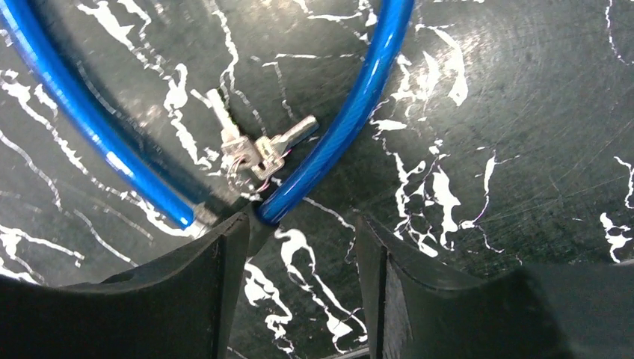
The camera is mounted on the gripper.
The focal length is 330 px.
Looking at the spot at (400,229) and the spot at (519,146), what sits nearer the lens is the spot at (519,146).
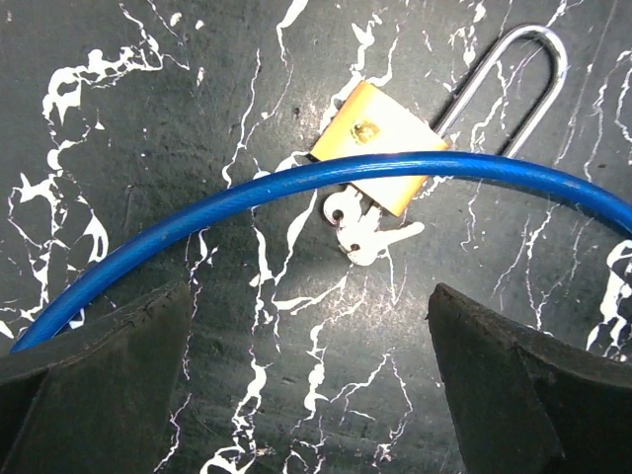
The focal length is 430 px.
Looking at the spot at (497,286) and the spot at (444,378), what sits nearer the lens is the spot at (444,378).
